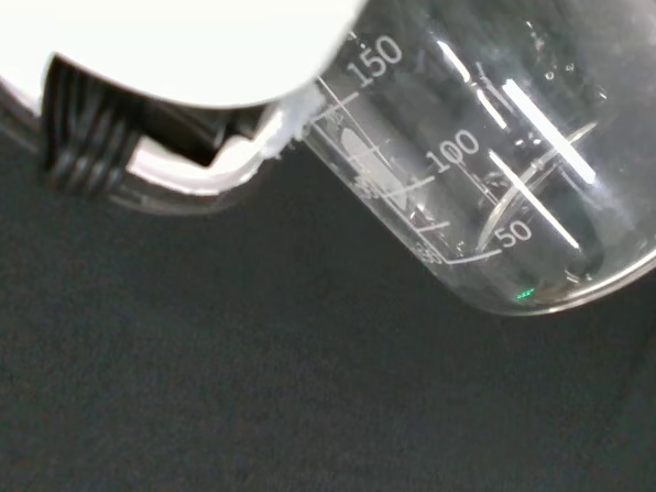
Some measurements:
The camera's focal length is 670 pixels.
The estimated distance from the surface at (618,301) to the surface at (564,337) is 3.2 centimeters.
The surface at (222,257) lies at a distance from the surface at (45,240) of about 6.3 centimeters.
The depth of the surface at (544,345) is 30.6 centimeters.
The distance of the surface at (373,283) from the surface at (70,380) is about 12.3 centimeters.
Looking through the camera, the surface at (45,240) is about 24.6 centimeters away.
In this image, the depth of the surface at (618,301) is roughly 31.4 centimeters.
